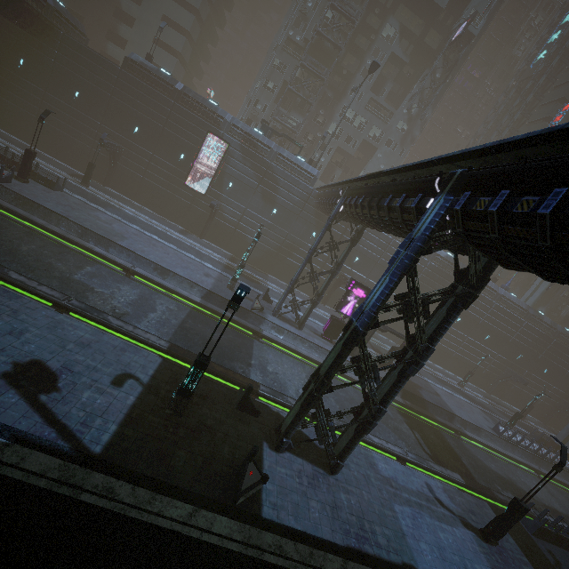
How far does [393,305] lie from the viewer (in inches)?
418

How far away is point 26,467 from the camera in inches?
267

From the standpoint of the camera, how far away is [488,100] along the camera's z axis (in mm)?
67875

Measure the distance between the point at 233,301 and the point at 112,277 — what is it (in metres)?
13.2

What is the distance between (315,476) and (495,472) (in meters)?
21.0

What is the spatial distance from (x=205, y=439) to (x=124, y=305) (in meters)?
10.0

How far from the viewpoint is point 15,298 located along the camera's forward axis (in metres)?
11.2

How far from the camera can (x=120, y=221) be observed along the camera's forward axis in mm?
25094

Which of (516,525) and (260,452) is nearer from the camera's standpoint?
(260,452)

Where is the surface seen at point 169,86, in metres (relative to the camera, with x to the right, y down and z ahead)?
(-12.49, -21.47, 30.88)

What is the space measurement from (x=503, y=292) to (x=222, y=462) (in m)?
45.4

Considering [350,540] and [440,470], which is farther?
[440,470]

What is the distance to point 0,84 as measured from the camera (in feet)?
97.6

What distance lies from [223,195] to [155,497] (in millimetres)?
31275

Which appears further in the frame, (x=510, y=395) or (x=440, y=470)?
(x=510, y=395)

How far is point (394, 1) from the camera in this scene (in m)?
41.0

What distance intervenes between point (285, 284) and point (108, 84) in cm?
2921

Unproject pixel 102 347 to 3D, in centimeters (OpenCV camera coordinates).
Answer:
(-723, 249, 1131)

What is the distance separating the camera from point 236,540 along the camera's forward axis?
7758 millimetres

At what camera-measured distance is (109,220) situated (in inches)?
949

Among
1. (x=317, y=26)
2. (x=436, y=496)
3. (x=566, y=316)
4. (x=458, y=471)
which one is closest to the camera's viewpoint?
(x=436, y=496)

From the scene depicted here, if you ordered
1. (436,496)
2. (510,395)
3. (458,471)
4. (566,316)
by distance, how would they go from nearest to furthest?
(436,496)
(458,471)
(510,395)
(566,316)

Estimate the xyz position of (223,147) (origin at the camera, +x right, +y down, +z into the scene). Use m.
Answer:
(-6.95, -15.68, 32.47)
